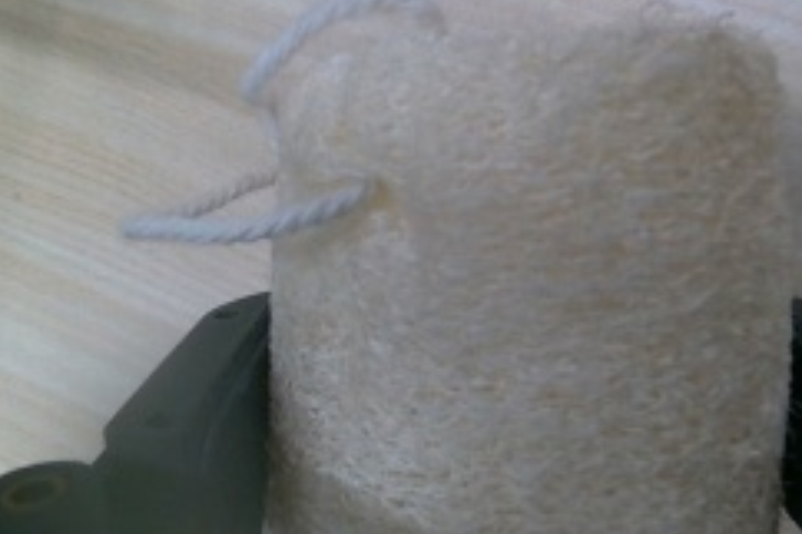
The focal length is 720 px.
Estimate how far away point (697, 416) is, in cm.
7.0
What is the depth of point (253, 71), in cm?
12.6
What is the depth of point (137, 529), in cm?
6.7
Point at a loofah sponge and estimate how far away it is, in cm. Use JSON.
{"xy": [535, 313], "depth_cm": 6.8}
